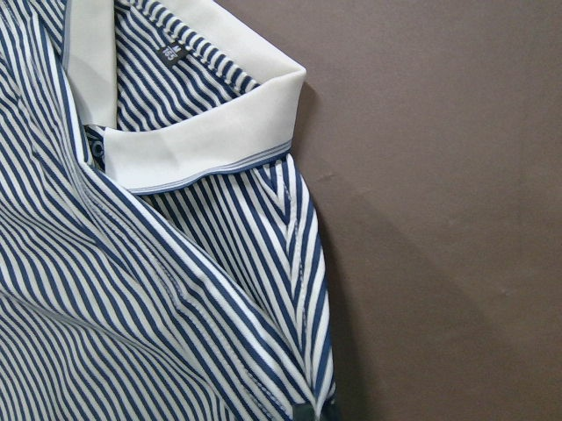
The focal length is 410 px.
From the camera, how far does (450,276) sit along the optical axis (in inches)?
6.98

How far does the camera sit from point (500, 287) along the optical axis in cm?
17.0

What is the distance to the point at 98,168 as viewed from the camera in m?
0.247

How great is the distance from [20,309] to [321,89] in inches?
8.94

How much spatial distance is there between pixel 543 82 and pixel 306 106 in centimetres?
10.5

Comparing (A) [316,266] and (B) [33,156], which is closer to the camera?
(A) [316,266]

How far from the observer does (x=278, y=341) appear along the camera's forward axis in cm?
18.4

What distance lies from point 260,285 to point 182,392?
73mm

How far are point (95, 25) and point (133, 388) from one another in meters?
0.219

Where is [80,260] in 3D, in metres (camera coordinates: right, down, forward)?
(-0.119, 0.030, 0.240)

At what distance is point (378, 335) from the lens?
18.6 centimetres

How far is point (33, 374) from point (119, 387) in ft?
0.230

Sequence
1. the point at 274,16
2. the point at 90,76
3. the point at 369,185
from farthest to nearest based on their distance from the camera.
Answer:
1. the point at 90,76
2. the point at 274,16
3. the point at 369,185

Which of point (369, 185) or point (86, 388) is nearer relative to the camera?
point (369, 185)

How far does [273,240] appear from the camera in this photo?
0.651 ft

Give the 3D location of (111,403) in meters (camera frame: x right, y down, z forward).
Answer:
(-0.095, 0.109, 0.226)

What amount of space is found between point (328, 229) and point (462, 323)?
0.071m

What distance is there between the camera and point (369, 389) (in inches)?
7.29

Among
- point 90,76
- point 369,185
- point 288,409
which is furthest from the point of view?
point 90,76

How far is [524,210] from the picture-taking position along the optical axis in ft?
0.556

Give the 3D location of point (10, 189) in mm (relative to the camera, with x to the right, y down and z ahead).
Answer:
(-177, -13, 264)

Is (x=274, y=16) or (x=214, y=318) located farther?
(x=274, y=16)

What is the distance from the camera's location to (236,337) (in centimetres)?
18.8
